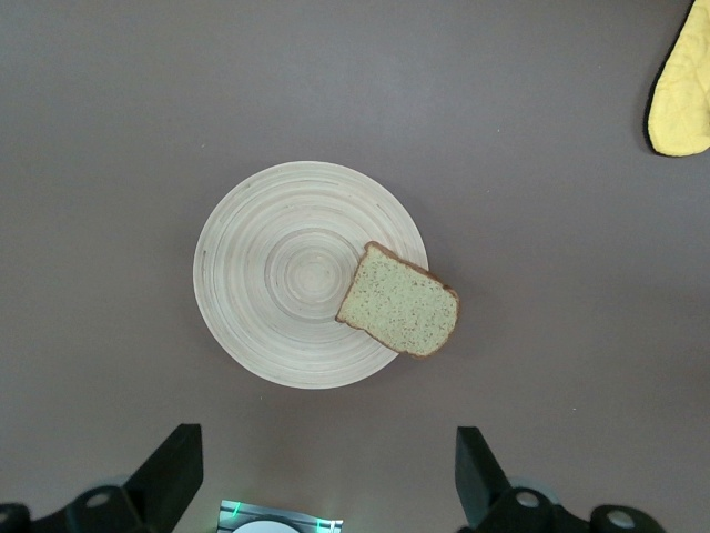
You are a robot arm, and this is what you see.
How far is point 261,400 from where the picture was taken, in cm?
About 63.4cm.

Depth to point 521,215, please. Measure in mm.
About 559mm.

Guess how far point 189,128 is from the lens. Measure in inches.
About 21.3in.

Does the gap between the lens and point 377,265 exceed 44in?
No.

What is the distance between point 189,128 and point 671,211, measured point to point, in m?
About 0.630m.

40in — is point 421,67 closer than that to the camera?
Yes.

